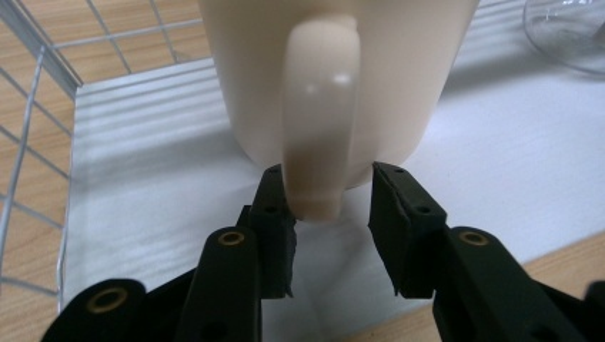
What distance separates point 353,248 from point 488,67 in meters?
0.13

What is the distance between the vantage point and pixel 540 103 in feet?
0.49

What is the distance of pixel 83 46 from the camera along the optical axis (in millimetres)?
201

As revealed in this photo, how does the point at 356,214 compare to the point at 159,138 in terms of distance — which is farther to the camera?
the point at 159,138

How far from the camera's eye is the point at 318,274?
0.11m

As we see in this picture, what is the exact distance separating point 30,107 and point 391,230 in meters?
0.14

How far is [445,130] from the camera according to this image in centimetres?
14.1

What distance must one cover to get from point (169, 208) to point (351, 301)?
0.08m

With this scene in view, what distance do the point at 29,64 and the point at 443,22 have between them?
0.24 meters

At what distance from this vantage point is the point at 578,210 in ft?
0.39

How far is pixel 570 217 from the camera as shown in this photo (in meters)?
0.12

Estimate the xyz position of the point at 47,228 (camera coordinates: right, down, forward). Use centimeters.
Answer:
(-11.1, 2.5, 13.4)

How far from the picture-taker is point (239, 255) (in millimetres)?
60

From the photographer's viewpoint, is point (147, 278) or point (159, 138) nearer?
point (147, 278)

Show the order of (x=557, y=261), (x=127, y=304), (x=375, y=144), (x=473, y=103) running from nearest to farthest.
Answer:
(x=127, y=304)
(x=375, y=144)
(x=557, y=261)
(x=473, y=103)

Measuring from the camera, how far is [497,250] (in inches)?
2.40

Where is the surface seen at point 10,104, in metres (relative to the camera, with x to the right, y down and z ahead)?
(-0.164, -0.038, 0.173)

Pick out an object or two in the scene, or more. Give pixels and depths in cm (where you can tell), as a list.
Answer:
- glass (568, 36)
- mug (400, 79): 8.7 cm
